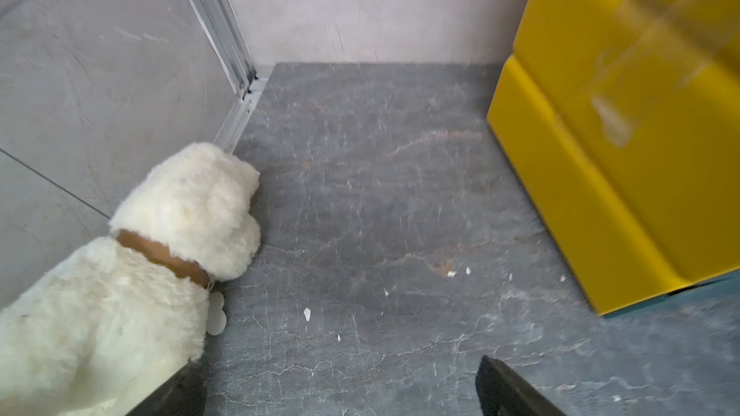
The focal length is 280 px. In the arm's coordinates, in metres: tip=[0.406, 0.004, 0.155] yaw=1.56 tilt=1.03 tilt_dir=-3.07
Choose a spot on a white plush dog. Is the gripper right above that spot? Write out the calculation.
White plush dog: pixel (156, 264)
Where the gripper would land: (368, 397)
Error right in the image ≈ -0.138 m
Error up in the image ≈ 0.073 m
Image right, in the arm's axes = (cos(yaw), sin(yaw)) = (cos(1.56), sin(1.56)) = (0.011, 1.000)
Image up, in the arm's axes = (-sin(yaw), cos(yaw)) = (-1.000, 0.011)
Move = error right · image right + error up · image up = -0.138 · (0.011, 1.000) + 0.073 · (-1.000, 0.011) = (-0.075, -0.137) m
Goal = tip + move = (0.406, 0.004) + (-0.075, -0.137) = (0.331, -0.133) m
Distance to move = √((-0.075)² + (-0.137)²) = 0.156 m
Lined up (within 0.02 m)? 0.156 ≥ 0.02, so no
